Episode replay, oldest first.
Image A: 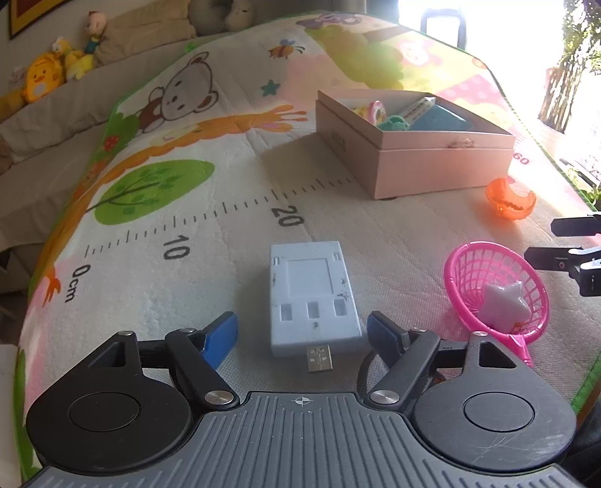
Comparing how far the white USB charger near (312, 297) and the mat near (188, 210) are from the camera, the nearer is the white USB charger.
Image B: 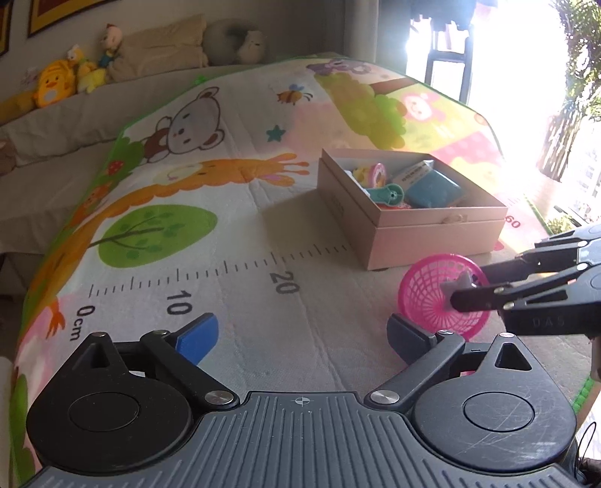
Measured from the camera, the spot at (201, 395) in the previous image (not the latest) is 61 millimetres away.
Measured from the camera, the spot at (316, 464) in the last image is 41 millimetres away.
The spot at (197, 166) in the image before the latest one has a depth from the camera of 335 millimetres.
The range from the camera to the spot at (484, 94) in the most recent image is 2014 millimetres.
